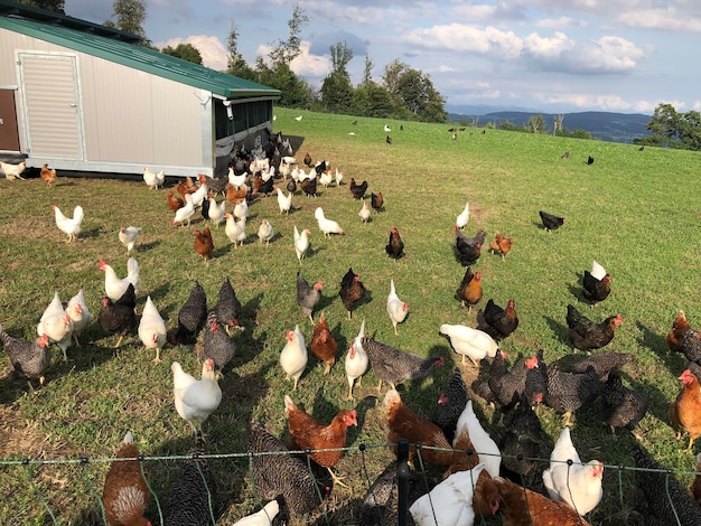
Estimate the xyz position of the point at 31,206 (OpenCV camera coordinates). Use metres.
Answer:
(-7.81, -1.39, 11.10)

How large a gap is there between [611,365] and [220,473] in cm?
455

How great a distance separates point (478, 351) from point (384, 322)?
1.60 m

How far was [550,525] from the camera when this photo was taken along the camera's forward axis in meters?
3.16

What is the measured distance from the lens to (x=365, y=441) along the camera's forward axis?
4.59 meters

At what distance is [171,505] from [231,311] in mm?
3008

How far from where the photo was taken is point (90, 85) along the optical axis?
1361cm

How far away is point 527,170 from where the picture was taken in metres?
21.5

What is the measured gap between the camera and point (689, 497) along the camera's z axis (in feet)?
11.2

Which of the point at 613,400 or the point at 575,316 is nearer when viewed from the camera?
the point at 613,400

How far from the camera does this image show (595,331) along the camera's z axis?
6000 millimetres

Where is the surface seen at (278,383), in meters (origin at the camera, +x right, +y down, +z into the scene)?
(-0.85, 1.42, 5.35)

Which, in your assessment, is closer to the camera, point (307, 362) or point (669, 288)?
point (307, 362)

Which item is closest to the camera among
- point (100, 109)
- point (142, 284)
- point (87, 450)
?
point (87, 450)

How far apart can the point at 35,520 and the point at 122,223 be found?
8.05 m

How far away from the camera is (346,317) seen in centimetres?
694

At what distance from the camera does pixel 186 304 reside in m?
6.12

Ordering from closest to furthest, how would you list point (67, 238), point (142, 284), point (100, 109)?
point (142, 284) < point (67, 238) < point (100, 109)

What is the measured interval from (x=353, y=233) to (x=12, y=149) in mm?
11190

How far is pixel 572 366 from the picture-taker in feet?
17.8

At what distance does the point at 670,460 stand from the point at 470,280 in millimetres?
3398

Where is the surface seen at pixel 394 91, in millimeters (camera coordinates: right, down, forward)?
(7579, -29452, 77625)

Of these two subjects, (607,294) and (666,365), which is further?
(607,294)
